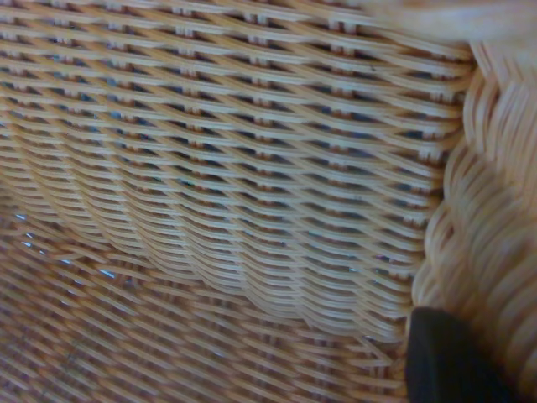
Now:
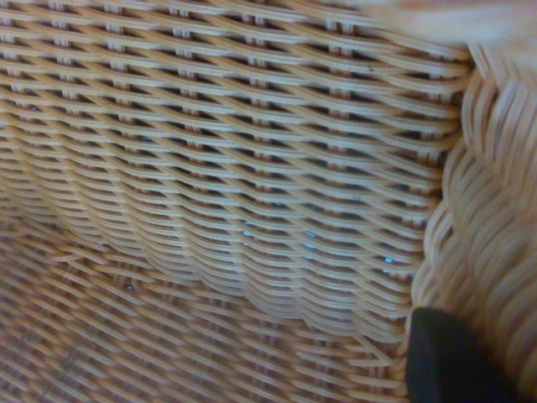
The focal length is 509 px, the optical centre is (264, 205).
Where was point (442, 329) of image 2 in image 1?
on the gripper
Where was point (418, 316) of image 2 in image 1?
on the gripper
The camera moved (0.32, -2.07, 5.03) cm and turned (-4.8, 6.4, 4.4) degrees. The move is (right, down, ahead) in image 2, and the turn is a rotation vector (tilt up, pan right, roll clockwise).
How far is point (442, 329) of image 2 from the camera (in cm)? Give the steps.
Match in image 1: it moves with the camera, so can't triangulate
Depth: about 10.9 cm
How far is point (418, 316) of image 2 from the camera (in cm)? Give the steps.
Match in image 1: it moves with the camera, so can't triangulate
Depth: about 12.0 cm
